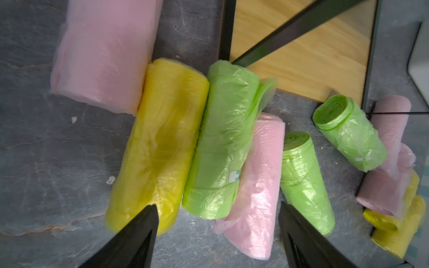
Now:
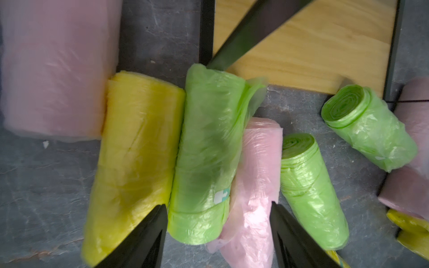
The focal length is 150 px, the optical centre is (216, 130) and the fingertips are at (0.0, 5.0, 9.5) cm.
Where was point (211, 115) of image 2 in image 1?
[232, 103]
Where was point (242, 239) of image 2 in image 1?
[248, 218]
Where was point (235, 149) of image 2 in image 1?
[249, 135]
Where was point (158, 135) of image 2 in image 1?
[187, 116]
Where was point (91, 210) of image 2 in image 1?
[123, 177]
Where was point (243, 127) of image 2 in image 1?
[255, 117]
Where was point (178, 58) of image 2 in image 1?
[199, 56]
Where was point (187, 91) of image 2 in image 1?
[211, 82]
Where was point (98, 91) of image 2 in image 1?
[141, 72]
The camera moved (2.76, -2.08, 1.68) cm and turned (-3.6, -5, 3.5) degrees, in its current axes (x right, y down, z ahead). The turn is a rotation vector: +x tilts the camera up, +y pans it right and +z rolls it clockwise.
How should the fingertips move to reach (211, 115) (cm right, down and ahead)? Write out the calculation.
Match in image 1: (232, 103)
Lens distortion: small
Corrected for the turn = (232, 103) rotated by (3.6, 5, -3.5) degrees = (244, 91)
Shift in x = 244 - 211 = 33 px
Pixels from centre = 244 - 216 = 28 px
Depth = (focal length · move right - pixels from centre · move ahead) / shift = (150 · 2.76 - 28 · 1.68) / 33 = (414 - 47.04) / 33 = 366.96 / 33 = 11.1 cm
Right of the camera = (x - centre x) · depth / focal length = (211 - 216) · 11.1 / 150 = -0.4 cm
Down from the camera = (y - centre y) · depth / focal length = (115 - 130) · 11.1 / 150 = -1.1 cm
Offset = (right, down, depth) - fingertips = (-0.4, -1.1, 11.1) - (0.0, 5.0, 9.5) = (-0.4, -6.1, 1.6) cm
Between the fingers? no
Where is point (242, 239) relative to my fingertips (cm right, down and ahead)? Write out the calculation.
Match in image 1: (248, 218)
Lens distortion: small
Corrected for the turn = (248, 218) rotated by (3.6, 5, -3.5) degrees = (266, 205)
Shift in y = 205 - 239 = -34 px
Pixels from centre = 205 - 130 = 75 px
Depth = (focal length · move down - pixels from centre · move ahead) / shift = (150 · (-2.08) - 75 · 1.68) / (-34) = (-312 - 126) / (-34) = -438 / (-34) = 12.9 cm
Right of the camera ≈ 2.2 cm
Down from the camera ≈ 8.8 cm
Offset = (right, down, depth) - fingertips = (2.2, 8.8, 12.9) - (0.0, 5.0, 9.5) = (2.2, 3.8, 3.4) cm
Between the fingers? no
